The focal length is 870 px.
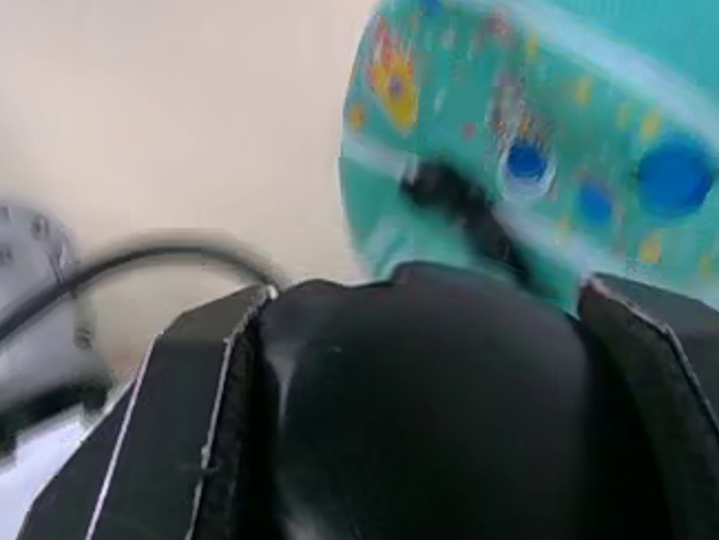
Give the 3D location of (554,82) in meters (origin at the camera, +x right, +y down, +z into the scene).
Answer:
(0.055, -0.053, 0.243)

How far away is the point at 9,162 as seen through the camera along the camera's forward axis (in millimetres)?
455

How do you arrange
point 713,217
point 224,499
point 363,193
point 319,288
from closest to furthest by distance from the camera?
point 224,499
point 319,288
point 713,217
point 363,193

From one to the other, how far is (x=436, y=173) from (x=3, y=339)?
0.140 metres

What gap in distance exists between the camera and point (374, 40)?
0.297 m

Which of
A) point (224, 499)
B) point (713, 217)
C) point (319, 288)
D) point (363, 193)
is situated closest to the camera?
point (224, 499)

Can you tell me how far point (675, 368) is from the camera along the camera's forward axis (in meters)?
0.069

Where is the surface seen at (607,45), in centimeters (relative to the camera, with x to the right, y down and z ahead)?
(6.8, -6.2, 23.7)

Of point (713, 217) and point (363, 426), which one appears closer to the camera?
point (363, 426)

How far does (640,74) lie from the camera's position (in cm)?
23.4

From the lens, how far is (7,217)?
0.268 meters

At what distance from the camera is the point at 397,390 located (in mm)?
73

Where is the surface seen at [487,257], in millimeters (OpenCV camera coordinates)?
(39, -4, 263)

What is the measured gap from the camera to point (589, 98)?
23.7cm

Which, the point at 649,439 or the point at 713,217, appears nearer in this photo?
the point at 649,439

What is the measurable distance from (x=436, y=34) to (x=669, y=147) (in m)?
0.083

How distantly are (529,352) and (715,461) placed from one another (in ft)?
0.065

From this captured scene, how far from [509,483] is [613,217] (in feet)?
0.609

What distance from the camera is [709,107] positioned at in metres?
0.232

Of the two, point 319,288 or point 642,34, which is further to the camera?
point 642,34

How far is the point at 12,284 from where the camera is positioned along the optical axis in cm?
25.1

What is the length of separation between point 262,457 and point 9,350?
0.190 meters

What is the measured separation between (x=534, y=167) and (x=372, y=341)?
0.188 meters
